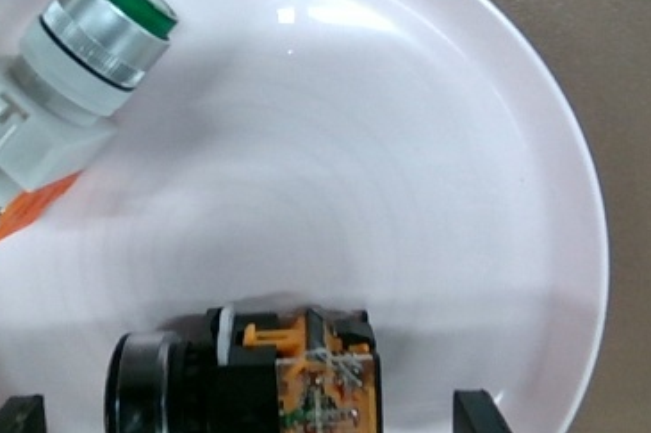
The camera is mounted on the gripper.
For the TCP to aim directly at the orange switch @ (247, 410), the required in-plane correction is 1 mm left and 3 mm down.
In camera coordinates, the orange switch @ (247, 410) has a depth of 167 mm.
